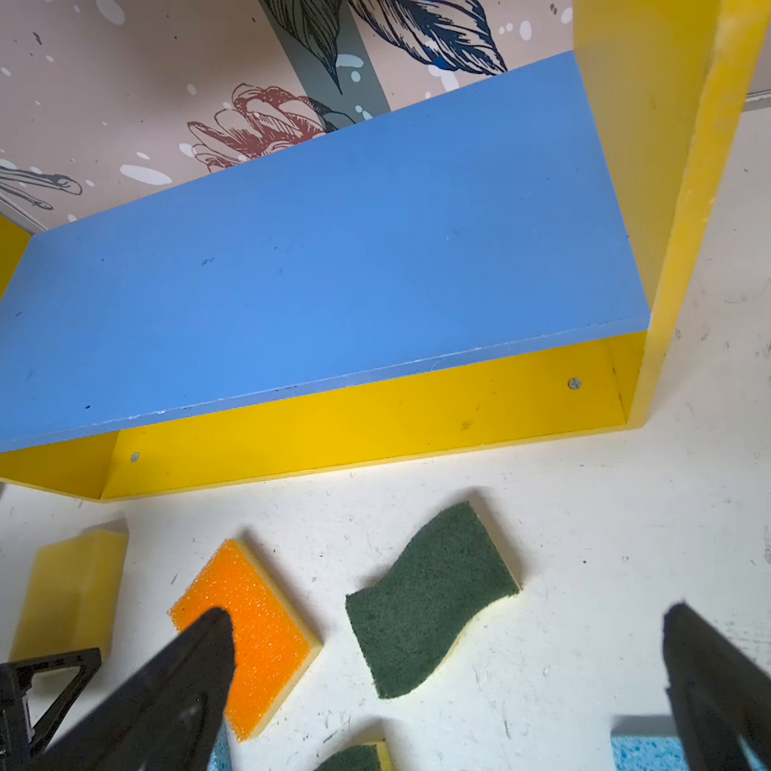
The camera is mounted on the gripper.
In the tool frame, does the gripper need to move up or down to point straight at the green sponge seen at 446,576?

down

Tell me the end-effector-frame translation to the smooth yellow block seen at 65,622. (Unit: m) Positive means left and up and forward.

(+0.312, -0.240, +0.175)

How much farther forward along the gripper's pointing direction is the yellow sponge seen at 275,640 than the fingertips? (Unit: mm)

138

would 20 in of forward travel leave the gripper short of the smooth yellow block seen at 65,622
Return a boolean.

false

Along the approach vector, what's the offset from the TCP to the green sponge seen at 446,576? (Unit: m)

0.143

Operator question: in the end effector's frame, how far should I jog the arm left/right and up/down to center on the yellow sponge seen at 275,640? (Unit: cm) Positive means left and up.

(+12.1, -20.9)

